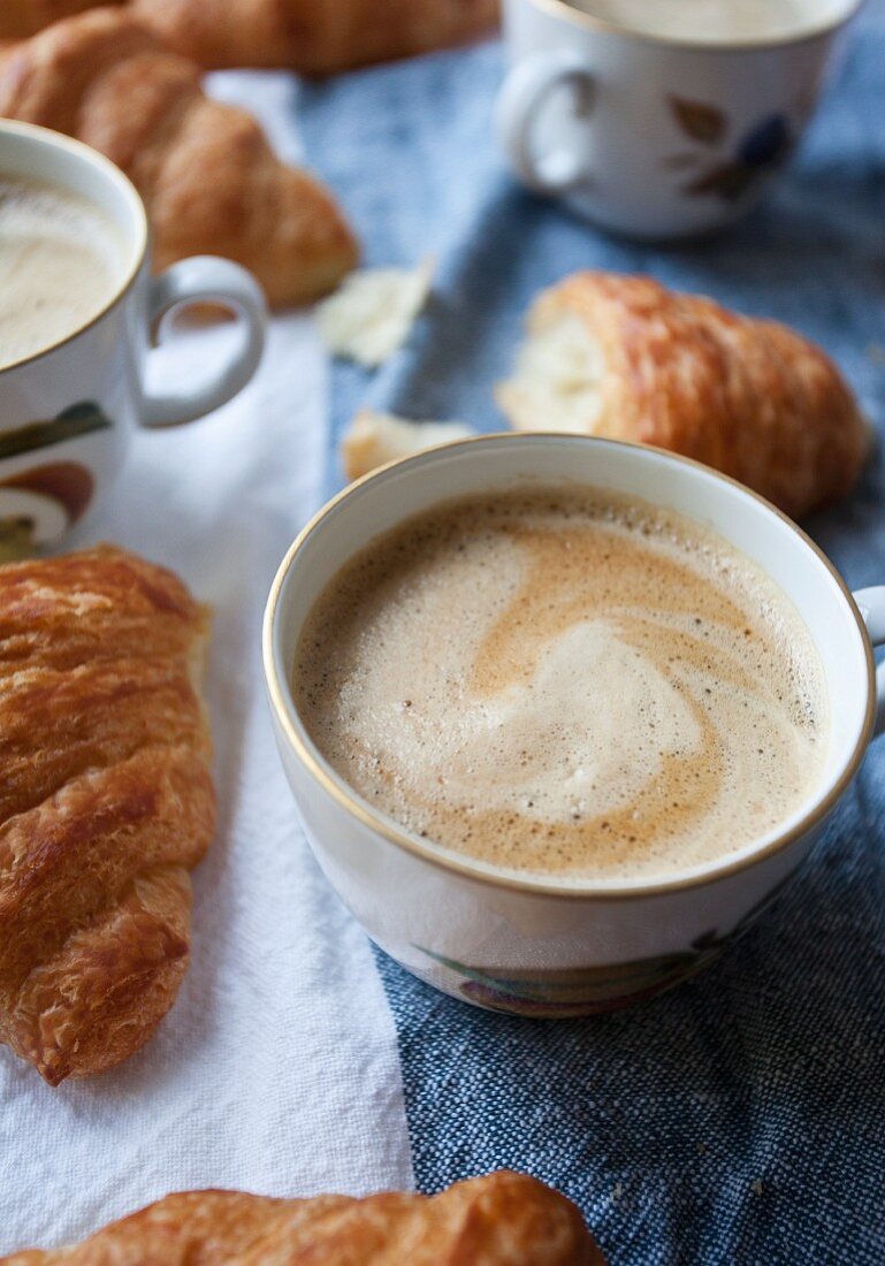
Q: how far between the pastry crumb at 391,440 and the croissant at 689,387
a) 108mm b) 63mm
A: b
